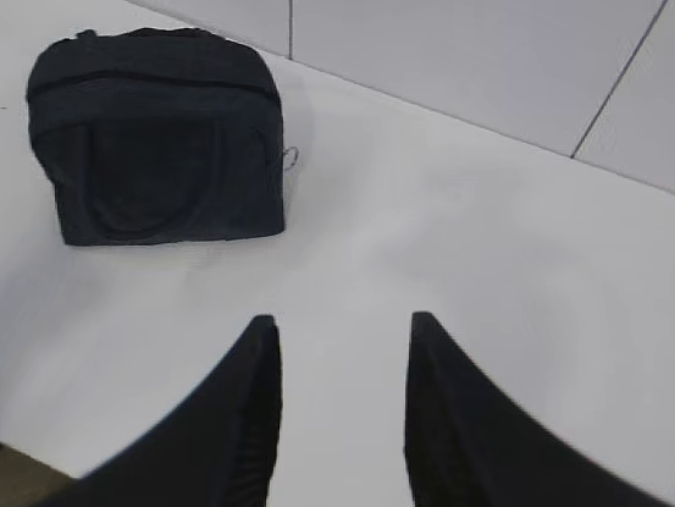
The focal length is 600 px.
> I'm checking: the lunch bag at [155, 136] further than 37 inches from the camera?
No.
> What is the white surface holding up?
A dark fabric bag is resting on it.
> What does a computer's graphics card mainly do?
Renders images for display
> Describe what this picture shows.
A dark fabric bag sits on a white surface in front of a pale panelled backdrop, with two black gripper fingers reaching in from the bottom.
> Is the gap between the camera and the spot at [50, 20] smaller than 80 inches?
Yes.
> The spot at [474, 372] is it farther from camera than the spot at [331, 143]?
No.
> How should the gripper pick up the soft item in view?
Grasp it by its strap or a fold of fabric and lift slowly, since it may sag.
